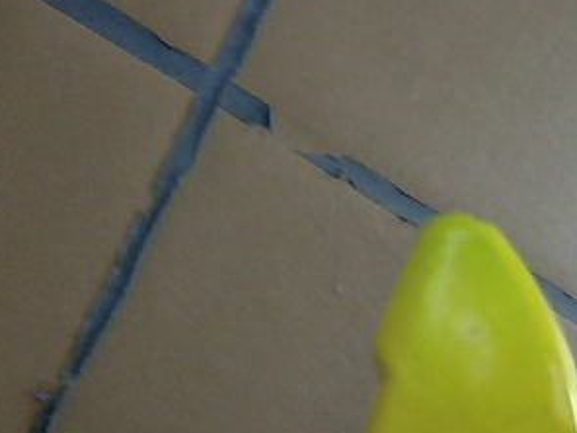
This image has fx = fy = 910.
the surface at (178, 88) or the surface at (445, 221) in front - The surface at (445, 221)
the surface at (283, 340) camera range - 34.1 centimetres
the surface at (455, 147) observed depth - 36.8 centimetres
